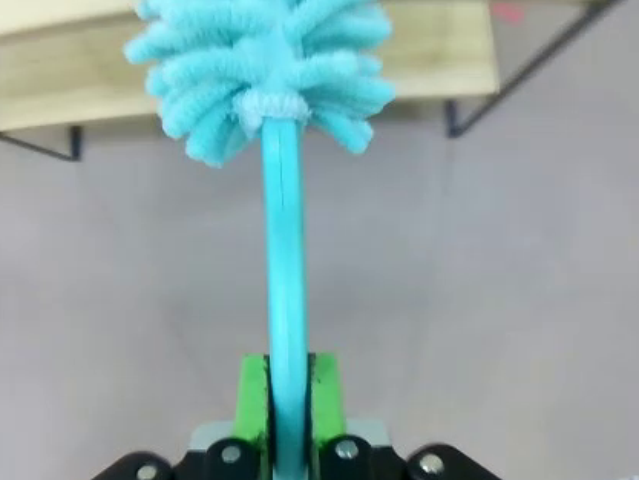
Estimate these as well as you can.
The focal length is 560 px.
please estimate depth for the spot at <383, 220>
Give it in cm. Around 53.9 centimeters
Is the spot at <576, 293> set back farther from the camera than the spot at <419, 31>? True or false? True
What is the direct line distance between the spot at <14, 388> and the spot at <419, 31>, in cm? Around 58.1 centimeters
Tell me if the spot at <14, 388> is nearer to the camera than 40 centimeters. True or false? False
Looking at this photo, what's the depth of the spot at <203, 408>, in cm? Around 55.9 centimeters
